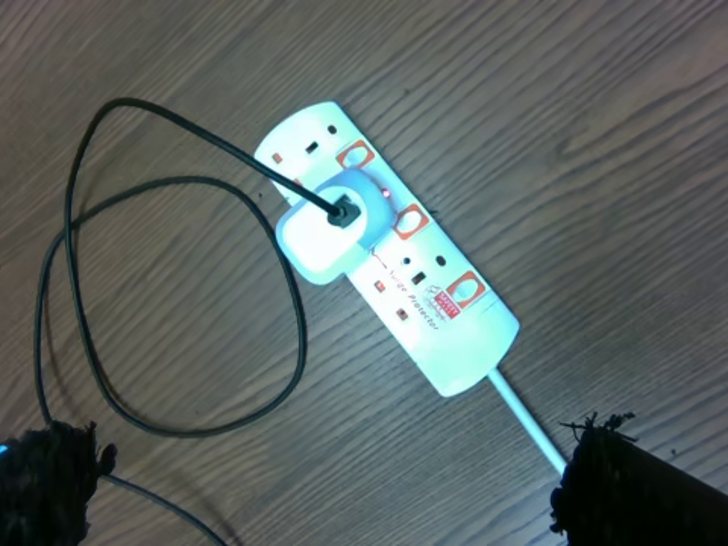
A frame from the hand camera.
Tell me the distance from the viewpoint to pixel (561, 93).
12.2 in
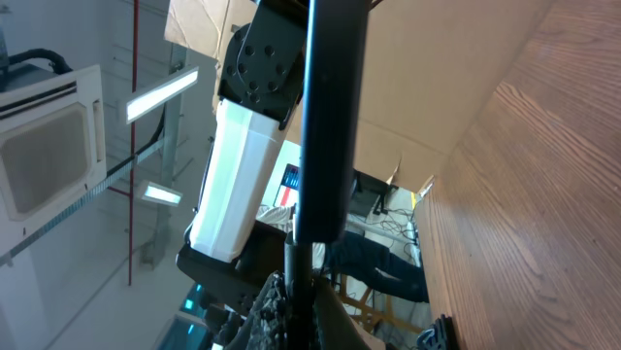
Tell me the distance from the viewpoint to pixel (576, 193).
16.7 in
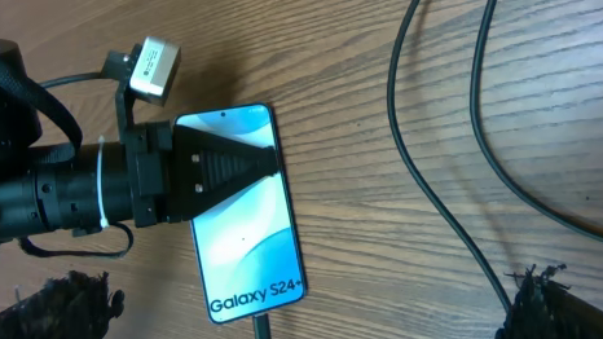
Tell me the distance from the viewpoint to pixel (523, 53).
9.2 in
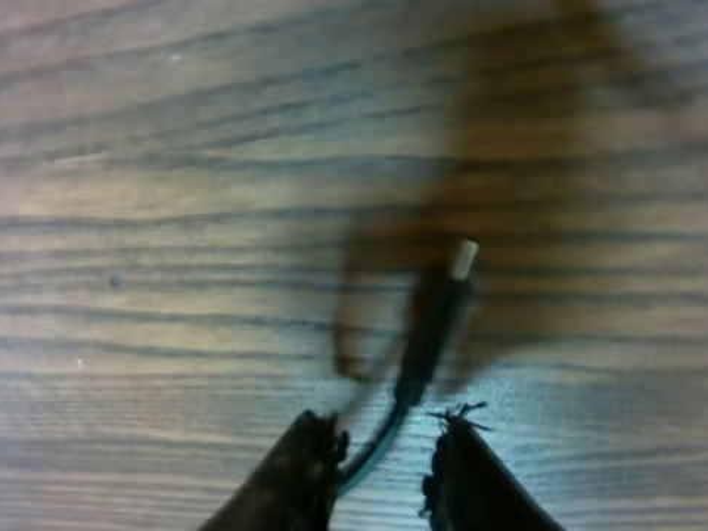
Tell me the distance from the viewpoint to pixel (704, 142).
2.9 in
